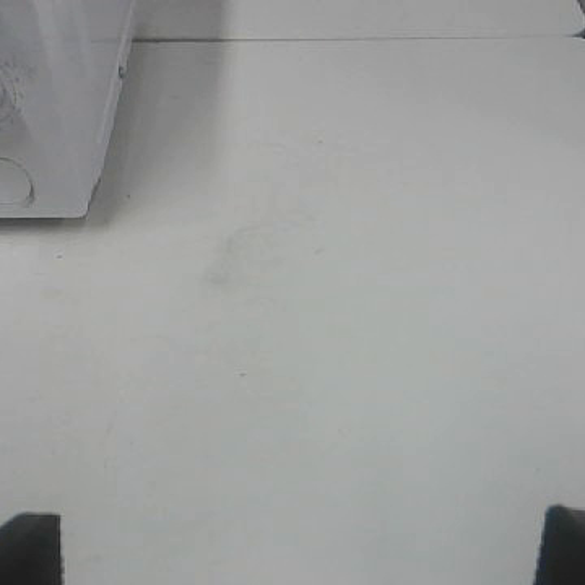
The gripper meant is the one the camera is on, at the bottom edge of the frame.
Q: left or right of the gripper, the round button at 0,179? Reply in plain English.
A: Going by the photo, left.
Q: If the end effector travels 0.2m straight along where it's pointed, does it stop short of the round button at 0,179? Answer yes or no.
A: yes
